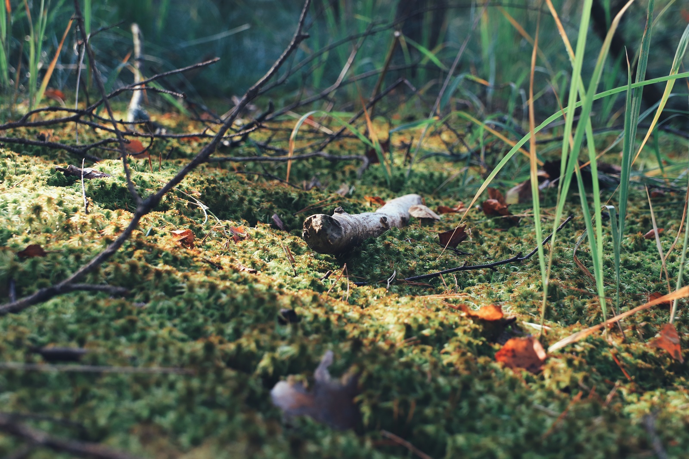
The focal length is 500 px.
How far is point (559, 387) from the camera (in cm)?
40.4
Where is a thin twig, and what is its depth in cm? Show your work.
Pixel: (490, 265)
Opposite edges: (405, 280), (572, 218)
Size in the image = √((572 - 405)² + (280 - 218)²) = 178 px
Real size ≈ 20.1 cm
Depth = focal length × real size / size in the image = 500 × 20.1 / 178 = 56.5 cm
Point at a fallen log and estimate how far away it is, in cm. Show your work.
Pixel: (355, 226)
Opposite edges: (305, 239), (420, 202)
Size in the image = √((420 - 305)² + (239 - 202)²) = 121 px
Real size ≈ 13.9 cm
Depth = focal length × real size / size in the image = 500 × 13.9 / 121 = 57.4 cm
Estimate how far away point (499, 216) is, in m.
0.737
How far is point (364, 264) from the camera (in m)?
0.582
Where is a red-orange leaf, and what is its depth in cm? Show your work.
Pixel: (522, 354)
Opposite edges: (496, 352), (546, 355)
Size in the image = √((546 - 496)² + (355 - 352)²) = 50 px
Real size ≈ 4.3 cm
Depth = focal length × real size / size in the image = 500 × 4.3 / 50 = 43.0 cm
